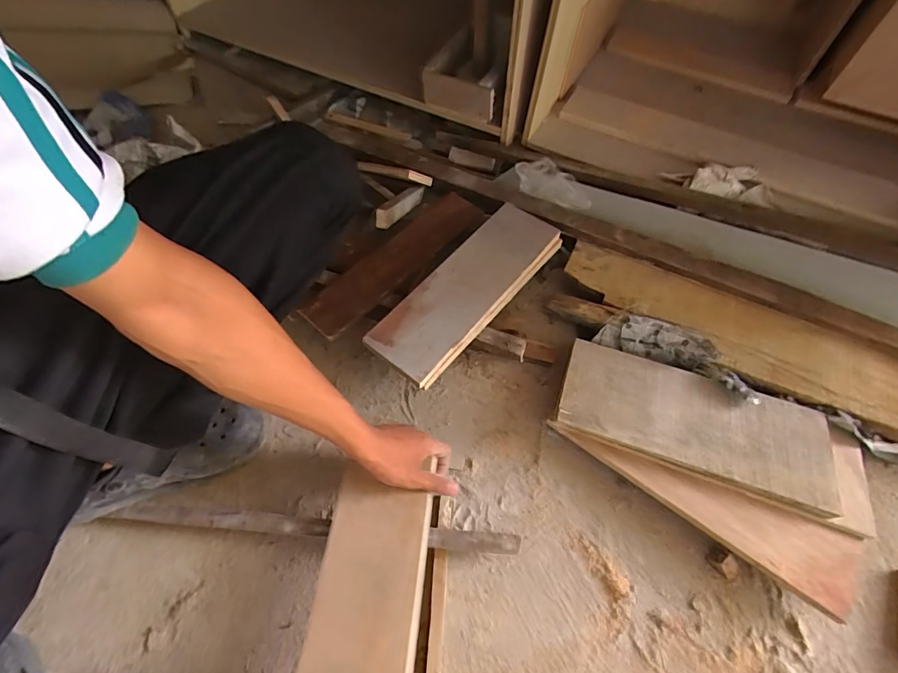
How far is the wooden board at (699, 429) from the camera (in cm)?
59.5
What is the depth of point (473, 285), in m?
0.66
